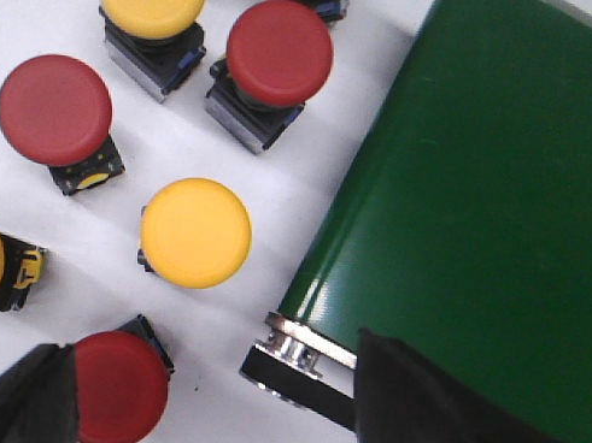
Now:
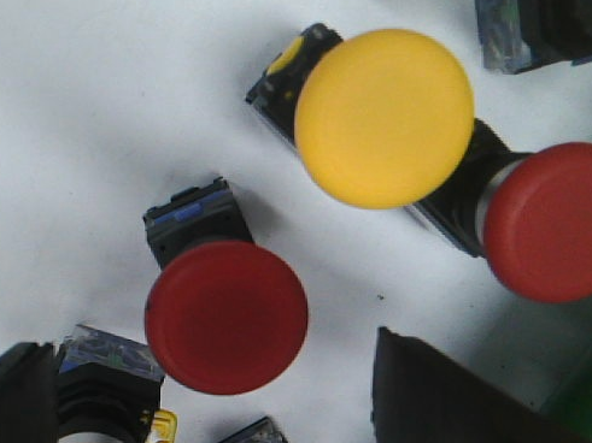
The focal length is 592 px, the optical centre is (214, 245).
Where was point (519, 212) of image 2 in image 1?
[243, 36]
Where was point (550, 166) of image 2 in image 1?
[259, 9]
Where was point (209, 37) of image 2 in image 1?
[86, 17]
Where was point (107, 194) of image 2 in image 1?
hidden
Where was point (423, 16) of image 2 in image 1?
[233, 7]
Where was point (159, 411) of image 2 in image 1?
[29, 251]
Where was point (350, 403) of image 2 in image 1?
[209, 304]
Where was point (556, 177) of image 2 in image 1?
[264, 14]
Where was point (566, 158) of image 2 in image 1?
[269, 4]
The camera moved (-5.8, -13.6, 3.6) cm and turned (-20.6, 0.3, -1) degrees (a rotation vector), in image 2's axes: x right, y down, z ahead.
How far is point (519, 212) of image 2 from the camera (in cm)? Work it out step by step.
Match in image 1: (243, 36)
Lens distortion: small
Corrected for the turn = (243, 36) rotated by (20.6, -0.3, 1) degrees = (253, -252)
Disparity in y = -252 − 212 = -464 px
Pixels from centre = -252 − 245 = -497 px
Depth = (focal length × move down − pixels from centre × move ahead) / disparity = (592 × (-13.6) − (-497) × 3.6) / (-464) = (-8051.2 − (-1789.2)) / (-464) = -6262 / (-464) = 13.5 cm
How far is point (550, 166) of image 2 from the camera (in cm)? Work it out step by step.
Match in image 1: (259, 9)
Lens distortion: small
Corrected for the turn = (259, 9) rotated by (20.6, -0.3, 1) degrees = (274, -293)
Disparity in y = -293 − 166 = -459 px
Pixels from centre = -293 − 245 = -538 px
Depth = (focal length × move down − pixels from centre × move ahead) / disparity = (592 × (-13.6) − (-538) × 3.6) / (-459) = (-8051.2 − (-1936.8)) / (-459) = -6114.4 / (-459) = 13.3 cm
